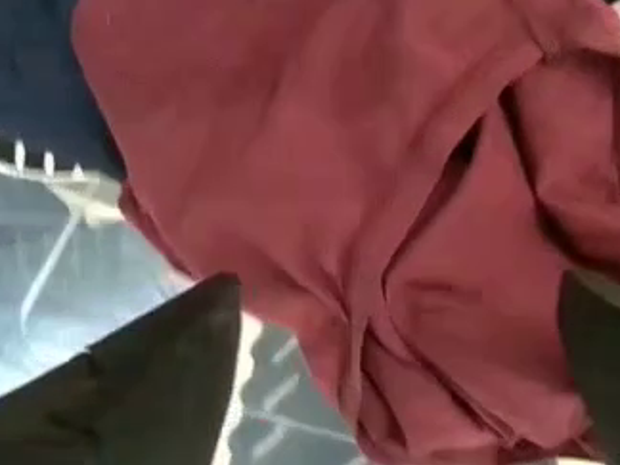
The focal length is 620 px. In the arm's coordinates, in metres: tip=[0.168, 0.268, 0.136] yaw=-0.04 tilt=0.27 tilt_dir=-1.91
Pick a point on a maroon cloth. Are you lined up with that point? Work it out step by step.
Maroon cloth: pixel (360, 144)
Spot straight below the gripper: (419, 246)
Gap right in the image: about -0.014 m
Gap up in the image: about 0.013 m
Image right, in the arm's axes = (cos(yaw), sin(yaw)) = (cos(-0.04), sin(-0.04)) = (0.999, -0.040)
Image up, in the arm's axes = (-sin(yaw), cos(yaw)) = (0.040, 0.999)
Move = gap right * image right + gap up * image up = -0.014 * (0.999, -0.040) + 0.013 * (0.040, 0.999) = (-0.013, 0.014) m
Target = tip + move = (0.168, 0.268) + (-0.013, 0.014) = (0.155, 0.282) m
Distance to move = sqrt((-0.013)^2 + 0.014^2) = 0.019 m
Lined up (within 0.02 m)? 0.019 < 0.02, so yes
